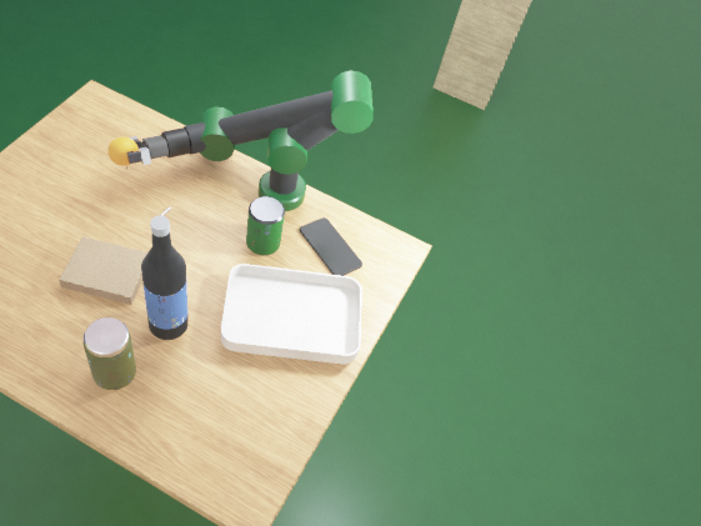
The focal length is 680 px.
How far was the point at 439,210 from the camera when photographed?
285.1 cm

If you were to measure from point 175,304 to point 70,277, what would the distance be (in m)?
0.258

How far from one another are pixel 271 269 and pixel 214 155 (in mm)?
316

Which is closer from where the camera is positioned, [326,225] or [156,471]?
[156,471]

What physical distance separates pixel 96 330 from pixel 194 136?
1.736 ft

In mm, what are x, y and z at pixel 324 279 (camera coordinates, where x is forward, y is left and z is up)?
(1406, 55, -34)

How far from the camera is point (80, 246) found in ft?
4.397

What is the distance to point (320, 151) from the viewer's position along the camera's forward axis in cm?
294.2

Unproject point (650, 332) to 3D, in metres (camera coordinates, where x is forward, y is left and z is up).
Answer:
(2.650, -1.131, -0.267)

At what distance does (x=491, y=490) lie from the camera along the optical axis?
2.149 m

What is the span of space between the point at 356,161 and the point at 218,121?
1495mm

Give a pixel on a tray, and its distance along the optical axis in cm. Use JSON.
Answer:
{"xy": [293, 314], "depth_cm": 136.0}

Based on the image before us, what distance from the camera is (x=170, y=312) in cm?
120.6

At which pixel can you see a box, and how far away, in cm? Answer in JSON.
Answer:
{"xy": [104, 270], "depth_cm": 131.6}

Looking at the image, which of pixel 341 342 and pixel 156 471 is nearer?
pixel 156 471

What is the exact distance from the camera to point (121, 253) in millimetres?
1349

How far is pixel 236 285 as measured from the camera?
1.378 metres

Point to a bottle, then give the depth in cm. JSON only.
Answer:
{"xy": [165, 284], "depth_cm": 113.4}

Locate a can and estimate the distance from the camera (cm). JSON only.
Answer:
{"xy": [265, 225], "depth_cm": 135.8}

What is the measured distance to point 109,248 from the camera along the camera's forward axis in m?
1.351

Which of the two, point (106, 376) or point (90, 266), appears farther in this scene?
point (90, 266)
